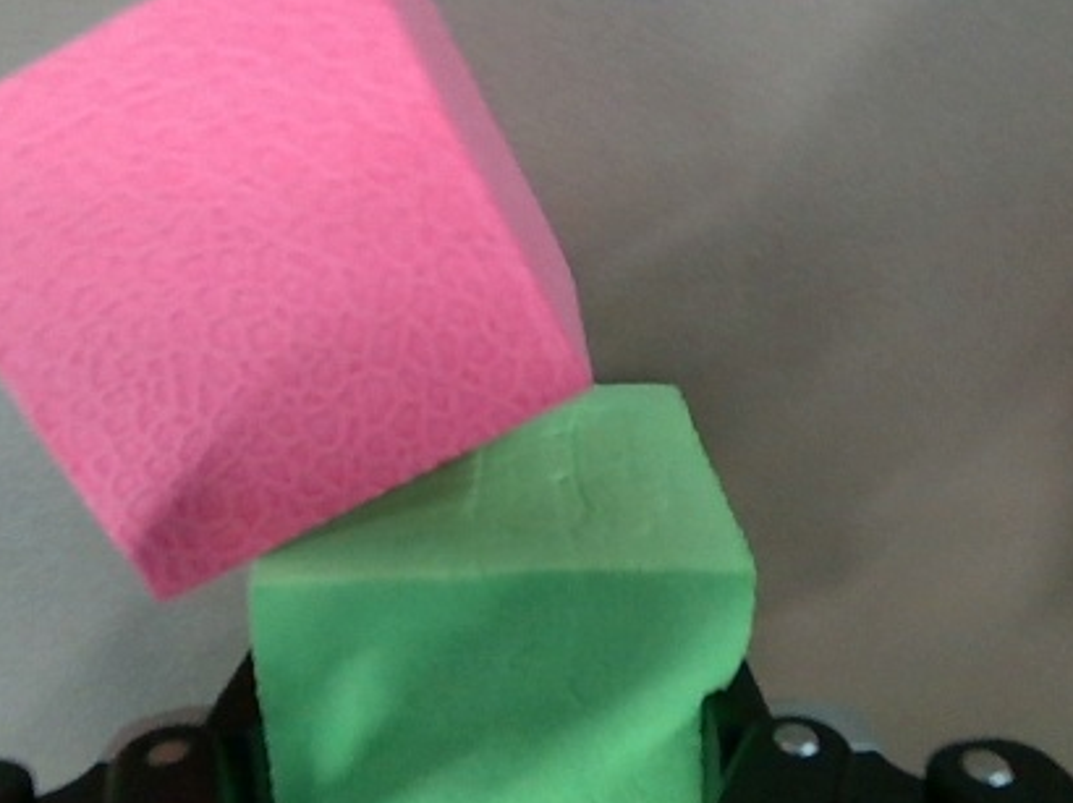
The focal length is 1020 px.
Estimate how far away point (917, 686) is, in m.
0.20
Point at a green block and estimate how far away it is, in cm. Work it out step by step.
Location: (495, 647)
Opposite edges: (252, 640), (747, 640)
Size in pixels = 747 − 252 = 495 px
Real size ≈ 5.7 cm
Depth = focal length × real size ÷ size in pixels = 1020 × 5.7 ÷ 495 = 11.7 cm
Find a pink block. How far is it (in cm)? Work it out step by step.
Location: (239, 241)
Opposite edges: (108, 23), (368, 497)
Size in pixels = √((368 − 108)² + (497 − 23)²) = 541 px
Real size ≈ 5.2 cm
Depth = focal length × real size ÷ size in pixels = 1020 × 5.2 ÷ 541 = 9.8 cm
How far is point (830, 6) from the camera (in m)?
0.16
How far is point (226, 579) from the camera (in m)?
0.18
